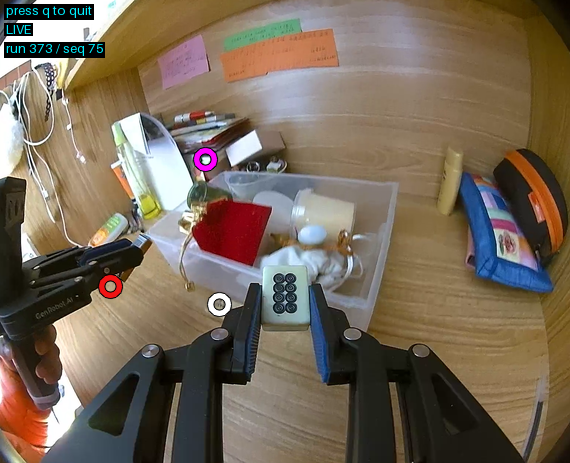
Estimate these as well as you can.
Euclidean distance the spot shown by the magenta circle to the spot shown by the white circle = 235 mm
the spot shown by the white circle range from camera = 229 mm
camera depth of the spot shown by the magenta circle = 344 mm
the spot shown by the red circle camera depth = 279 mm
